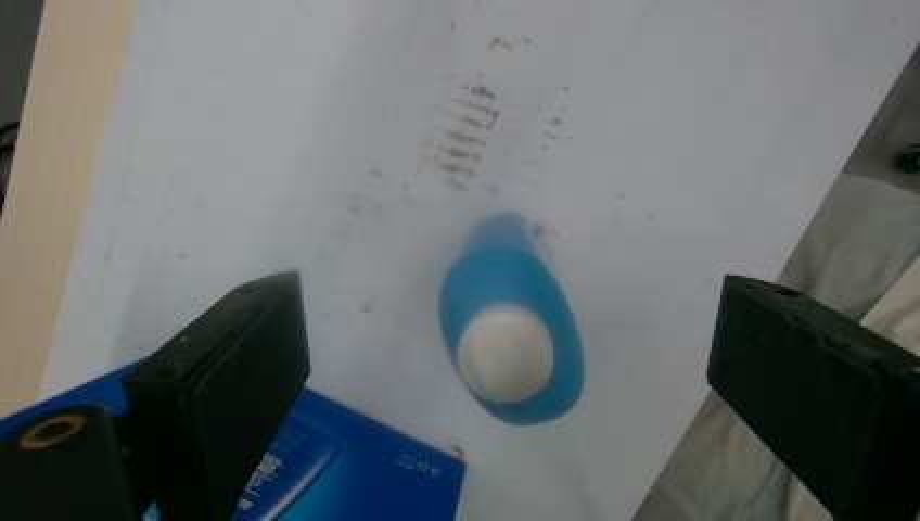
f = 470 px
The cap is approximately 3.1 cm in width.
